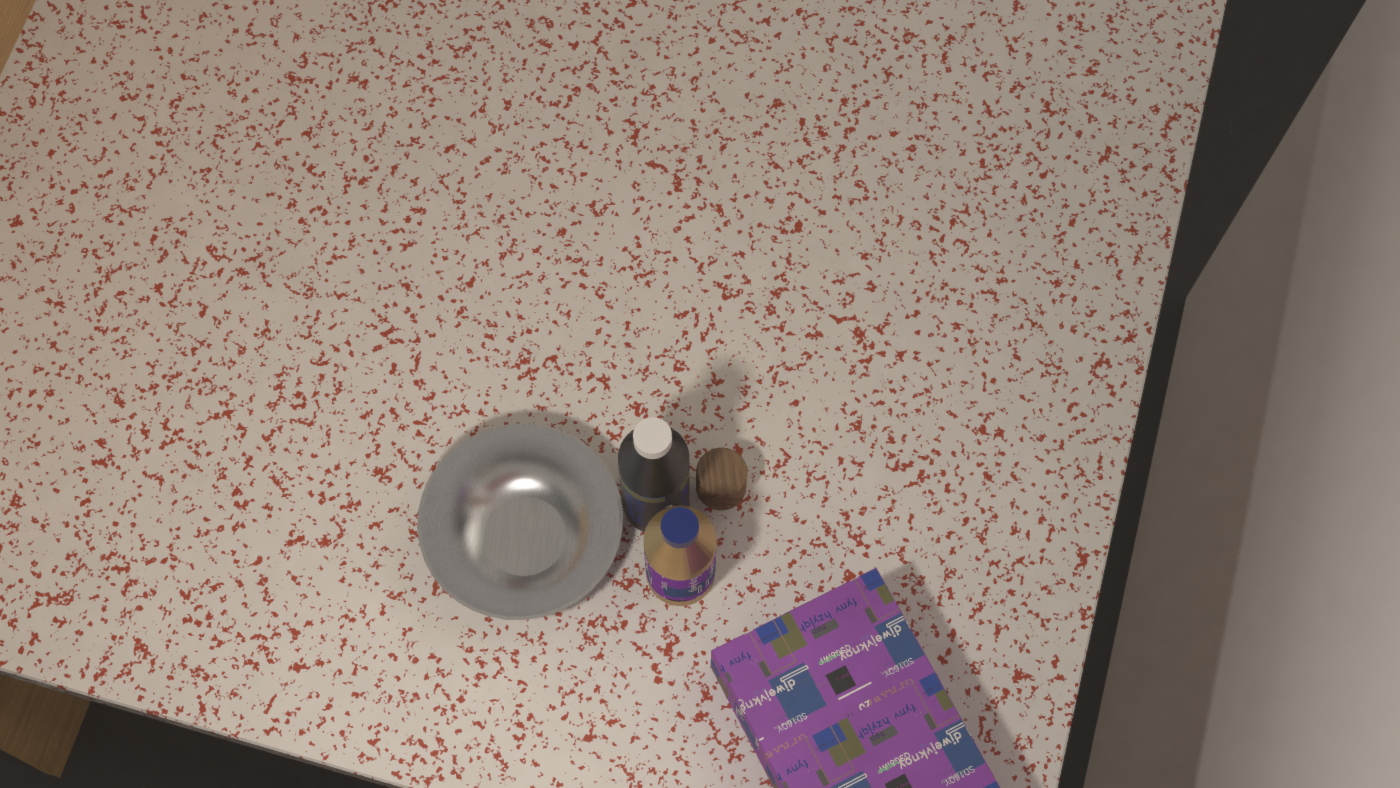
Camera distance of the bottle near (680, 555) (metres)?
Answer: 1.50
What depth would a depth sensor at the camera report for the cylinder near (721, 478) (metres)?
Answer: 1.60
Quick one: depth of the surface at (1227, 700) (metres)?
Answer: 1.72
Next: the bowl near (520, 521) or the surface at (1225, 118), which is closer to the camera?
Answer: bowl near (520, 521)
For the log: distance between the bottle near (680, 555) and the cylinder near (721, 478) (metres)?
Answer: 0.12
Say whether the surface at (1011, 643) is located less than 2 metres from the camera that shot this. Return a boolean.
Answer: True
